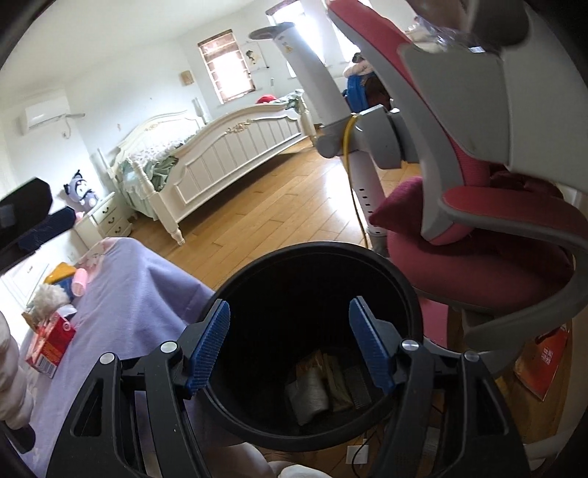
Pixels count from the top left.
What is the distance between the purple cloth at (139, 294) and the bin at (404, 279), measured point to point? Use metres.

0.28 meters.

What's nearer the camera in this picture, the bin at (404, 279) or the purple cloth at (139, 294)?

The purple cloth.

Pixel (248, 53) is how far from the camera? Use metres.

2.76 meters.

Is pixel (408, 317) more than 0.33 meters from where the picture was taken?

Nope.

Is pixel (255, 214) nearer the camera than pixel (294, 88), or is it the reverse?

Pixel (255, 214).

